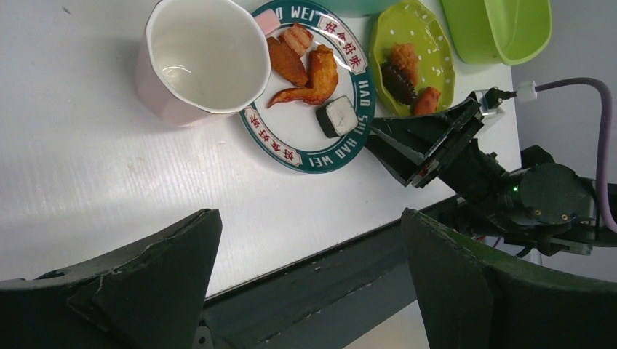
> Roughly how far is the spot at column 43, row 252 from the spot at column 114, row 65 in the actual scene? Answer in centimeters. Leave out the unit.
16.2
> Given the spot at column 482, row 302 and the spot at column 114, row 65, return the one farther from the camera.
spot at column 114, row 65
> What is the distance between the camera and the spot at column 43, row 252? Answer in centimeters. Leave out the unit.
24.2
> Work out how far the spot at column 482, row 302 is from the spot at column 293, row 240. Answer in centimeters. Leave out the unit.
30.5
